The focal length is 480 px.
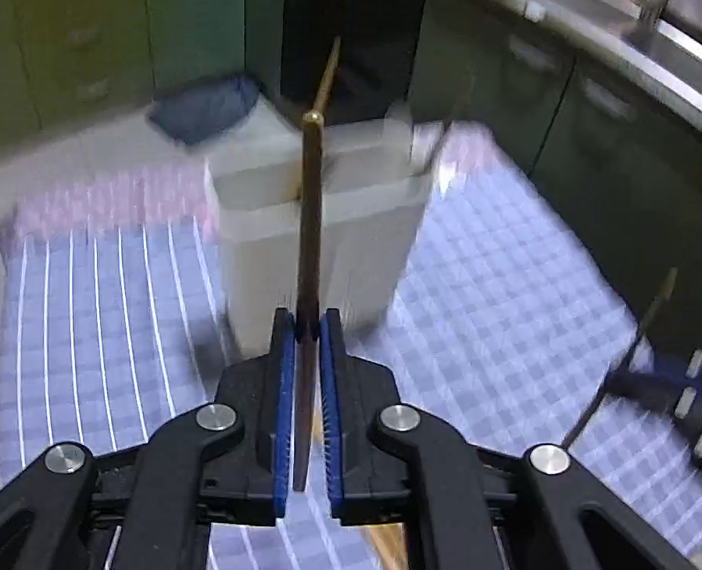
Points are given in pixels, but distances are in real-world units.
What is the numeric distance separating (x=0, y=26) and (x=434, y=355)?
1.586 m

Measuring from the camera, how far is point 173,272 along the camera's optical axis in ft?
1.394

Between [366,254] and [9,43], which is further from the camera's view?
[9,43]

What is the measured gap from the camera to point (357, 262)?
339mm

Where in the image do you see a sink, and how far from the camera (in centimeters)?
(698, 69), 78.1 centimeters

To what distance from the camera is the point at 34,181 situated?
4.644 ft

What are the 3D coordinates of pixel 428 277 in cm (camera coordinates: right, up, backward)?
(7.4, 0.7, -46.1)

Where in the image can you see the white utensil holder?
[320,233]

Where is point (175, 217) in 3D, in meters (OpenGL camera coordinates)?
(-0.179, 0.066, -0.466)

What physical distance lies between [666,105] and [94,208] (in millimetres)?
875

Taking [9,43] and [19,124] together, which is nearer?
[9,43]

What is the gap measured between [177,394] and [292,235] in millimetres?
171

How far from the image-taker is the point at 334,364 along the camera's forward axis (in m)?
0.099

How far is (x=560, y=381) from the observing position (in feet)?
1.336

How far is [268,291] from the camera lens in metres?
0.323

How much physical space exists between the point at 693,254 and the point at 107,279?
0.930 m

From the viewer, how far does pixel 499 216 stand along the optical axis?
52.6cm

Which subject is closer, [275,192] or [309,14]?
[275,192]

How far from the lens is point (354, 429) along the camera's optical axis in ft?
0.270
